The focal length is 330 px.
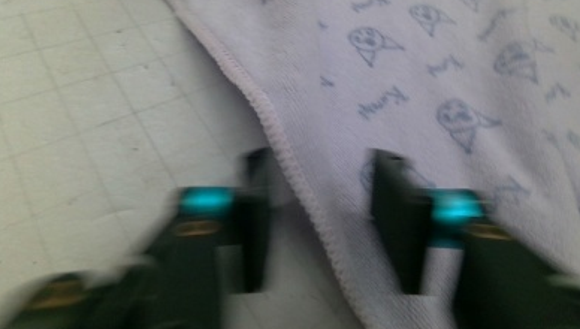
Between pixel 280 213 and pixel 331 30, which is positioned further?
pixel 331 30

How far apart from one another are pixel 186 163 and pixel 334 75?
0.242ft

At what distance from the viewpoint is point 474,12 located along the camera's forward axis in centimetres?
19.7

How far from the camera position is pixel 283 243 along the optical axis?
0.105 metres

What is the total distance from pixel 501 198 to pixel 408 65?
0.080m

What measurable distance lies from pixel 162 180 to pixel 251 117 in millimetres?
38

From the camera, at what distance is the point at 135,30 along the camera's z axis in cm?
14.5

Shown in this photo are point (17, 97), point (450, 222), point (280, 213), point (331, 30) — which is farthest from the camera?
point (331, 30)

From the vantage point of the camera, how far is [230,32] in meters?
0.143

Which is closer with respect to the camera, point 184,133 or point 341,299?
point 341,299

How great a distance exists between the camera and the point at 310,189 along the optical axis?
0.097 metres

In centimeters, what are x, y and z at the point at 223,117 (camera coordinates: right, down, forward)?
(-2.6, -1.9, 12.8)

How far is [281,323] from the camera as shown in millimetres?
93

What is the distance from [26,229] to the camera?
9.3 cm

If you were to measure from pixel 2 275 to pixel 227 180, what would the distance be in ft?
0.215

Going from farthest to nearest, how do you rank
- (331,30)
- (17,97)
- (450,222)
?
(331,30), (17,97), (450,222)

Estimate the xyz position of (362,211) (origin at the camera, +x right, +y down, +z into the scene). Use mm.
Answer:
(22, 14, 99)

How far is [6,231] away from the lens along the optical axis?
92 mm

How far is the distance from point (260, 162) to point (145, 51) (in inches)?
3.49

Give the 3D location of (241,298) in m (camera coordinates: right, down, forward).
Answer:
(-0.013, 0.035, 0.085)

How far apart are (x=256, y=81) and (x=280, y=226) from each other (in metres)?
0.054

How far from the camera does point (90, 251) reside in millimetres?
93

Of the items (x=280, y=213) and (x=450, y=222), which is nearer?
(x=450, y=222)
